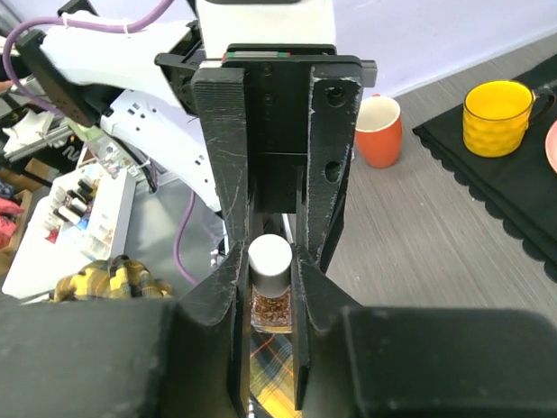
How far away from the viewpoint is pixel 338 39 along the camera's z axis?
67.6 centimetres

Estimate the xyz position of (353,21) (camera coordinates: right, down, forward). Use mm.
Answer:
(141, -352, 655)

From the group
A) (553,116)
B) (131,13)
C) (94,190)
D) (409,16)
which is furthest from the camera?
(94,190)

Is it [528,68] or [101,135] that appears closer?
[528,68]

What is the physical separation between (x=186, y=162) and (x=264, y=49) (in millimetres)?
336

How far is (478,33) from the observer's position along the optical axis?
698mm

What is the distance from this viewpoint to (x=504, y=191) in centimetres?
50.8

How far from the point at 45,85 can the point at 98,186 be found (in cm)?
48.7

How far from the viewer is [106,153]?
32.81 inches

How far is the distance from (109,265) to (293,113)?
55.2 centimetres

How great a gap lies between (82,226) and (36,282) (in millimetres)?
138

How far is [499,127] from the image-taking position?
1.628ft

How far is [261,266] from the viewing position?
0.397 feet

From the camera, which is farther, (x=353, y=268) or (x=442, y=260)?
(x=353, y=268)

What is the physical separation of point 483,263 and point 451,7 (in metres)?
0.492

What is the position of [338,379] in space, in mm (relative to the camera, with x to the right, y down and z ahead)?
(7, 21, 43)

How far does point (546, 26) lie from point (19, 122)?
153.0cm

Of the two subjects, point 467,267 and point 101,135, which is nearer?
point 467,267

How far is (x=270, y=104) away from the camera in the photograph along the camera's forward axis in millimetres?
161

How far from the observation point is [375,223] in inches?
22.25

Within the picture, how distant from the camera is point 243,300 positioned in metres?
0.089

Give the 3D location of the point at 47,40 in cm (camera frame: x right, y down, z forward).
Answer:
(-23.3, -17.0, 35.3)

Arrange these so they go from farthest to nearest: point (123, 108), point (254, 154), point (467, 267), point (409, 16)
point (409, 16) > point (467, 267) > point (123, 108) > point (254, 154)
